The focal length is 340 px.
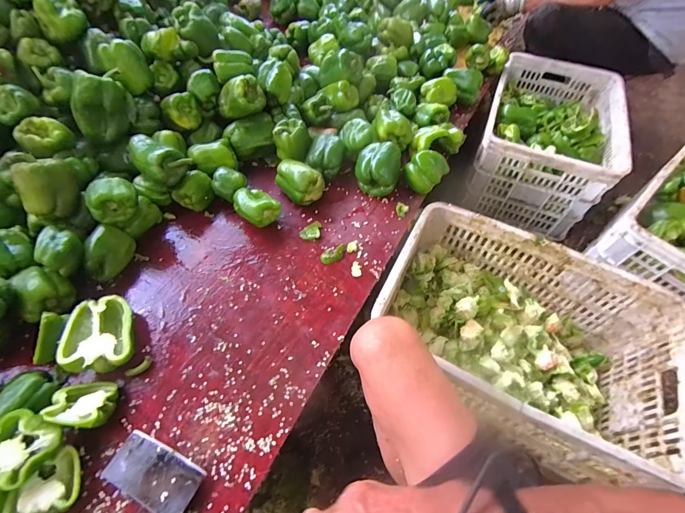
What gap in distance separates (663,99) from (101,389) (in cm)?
201.3

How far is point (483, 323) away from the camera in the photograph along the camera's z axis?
2.483 ft

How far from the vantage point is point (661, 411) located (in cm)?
58.5

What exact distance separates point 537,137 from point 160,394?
1.111 m

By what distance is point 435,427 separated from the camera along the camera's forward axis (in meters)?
0.401

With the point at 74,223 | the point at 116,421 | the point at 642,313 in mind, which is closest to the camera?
the point at 116,421

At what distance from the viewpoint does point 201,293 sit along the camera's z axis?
0.608 metres

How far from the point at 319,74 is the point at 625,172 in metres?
0.790

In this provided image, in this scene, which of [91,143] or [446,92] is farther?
[446,92]

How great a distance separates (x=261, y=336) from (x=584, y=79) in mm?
1252

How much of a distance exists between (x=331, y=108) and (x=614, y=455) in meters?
0.824

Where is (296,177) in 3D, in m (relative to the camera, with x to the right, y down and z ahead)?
(-0.095, -0.161, 0.693)

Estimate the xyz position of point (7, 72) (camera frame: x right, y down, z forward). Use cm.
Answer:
(-63.5, -35.0, 64.4)

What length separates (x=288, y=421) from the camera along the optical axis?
19.73 inches

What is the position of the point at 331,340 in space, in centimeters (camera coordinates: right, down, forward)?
(-1.8, 14.1, 57.2)

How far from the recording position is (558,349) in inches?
30.49

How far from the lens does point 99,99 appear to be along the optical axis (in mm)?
629

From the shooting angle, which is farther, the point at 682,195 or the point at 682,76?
the point at 682,76

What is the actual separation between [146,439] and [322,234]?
1.449ft

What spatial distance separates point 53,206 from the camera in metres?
0.578

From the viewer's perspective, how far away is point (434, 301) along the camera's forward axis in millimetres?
767

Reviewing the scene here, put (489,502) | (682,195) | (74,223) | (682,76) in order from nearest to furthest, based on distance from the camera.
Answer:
(489,502) → (74,223) → (682,195) → (682,76)

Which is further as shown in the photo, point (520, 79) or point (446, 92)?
point (520, 79)
